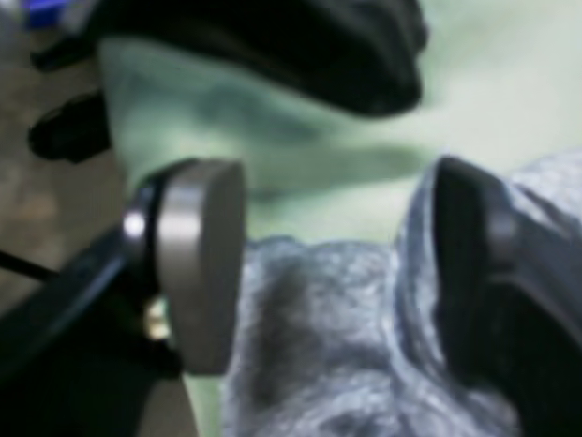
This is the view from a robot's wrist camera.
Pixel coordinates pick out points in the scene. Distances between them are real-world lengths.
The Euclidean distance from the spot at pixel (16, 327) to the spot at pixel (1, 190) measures 1271 mm.
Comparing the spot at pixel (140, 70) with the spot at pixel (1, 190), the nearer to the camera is the spot at pixel (140, 70).
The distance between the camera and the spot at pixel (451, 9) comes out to 224 mm.
